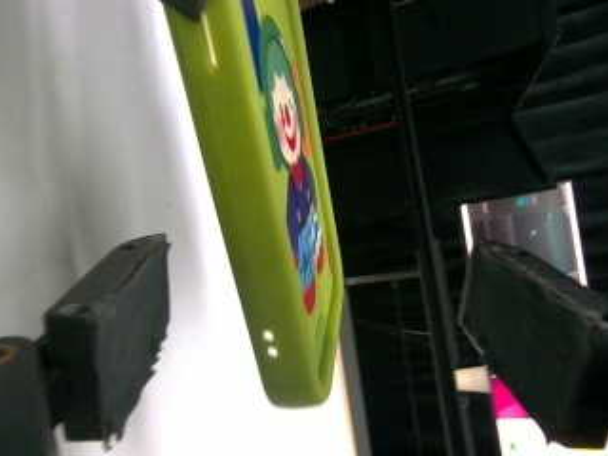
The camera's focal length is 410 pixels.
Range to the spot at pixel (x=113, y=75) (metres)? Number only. 0.171
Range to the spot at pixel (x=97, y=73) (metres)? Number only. 0.163
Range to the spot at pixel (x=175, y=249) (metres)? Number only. 0.194
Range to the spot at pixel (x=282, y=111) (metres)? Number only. 0.102
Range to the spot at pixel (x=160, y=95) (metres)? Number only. 0.203
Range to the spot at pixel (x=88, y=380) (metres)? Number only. 0.060
